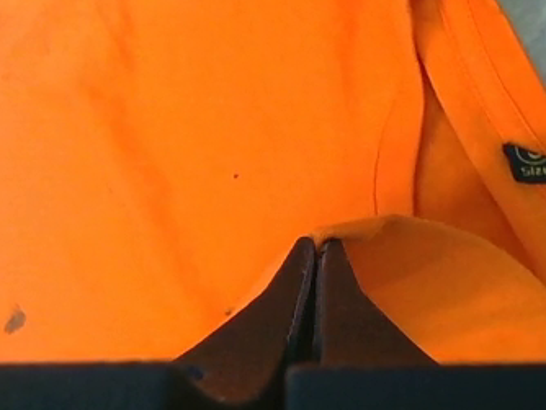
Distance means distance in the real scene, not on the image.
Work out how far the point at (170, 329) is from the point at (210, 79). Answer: 124 mm
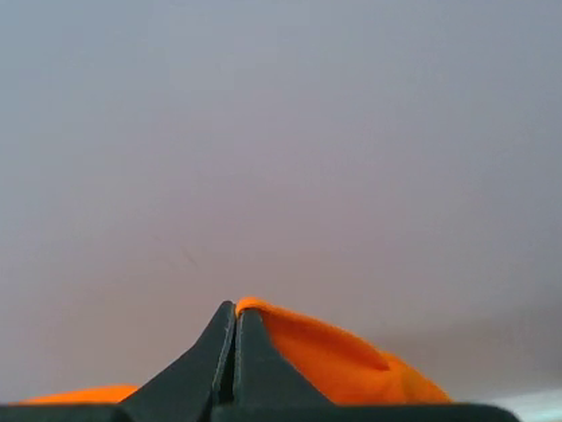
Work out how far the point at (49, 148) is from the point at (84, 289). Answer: 147 mm
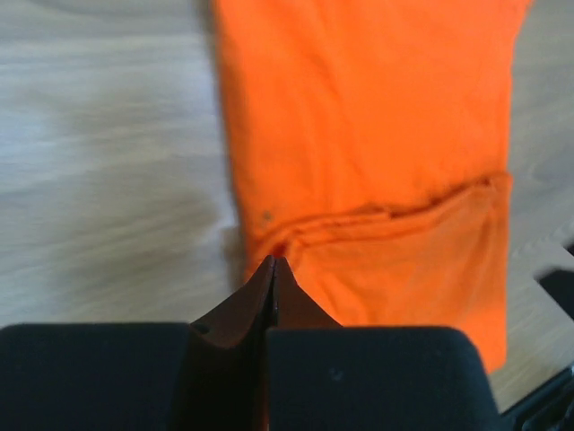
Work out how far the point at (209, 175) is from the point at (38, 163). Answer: 72 mm
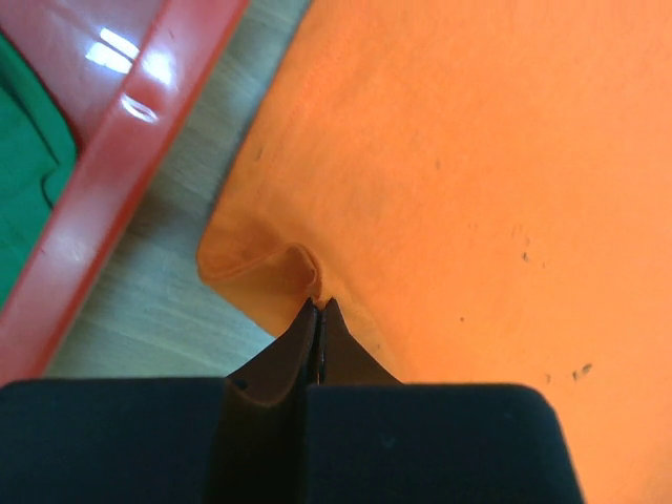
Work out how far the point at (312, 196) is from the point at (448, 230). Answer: 71 mm
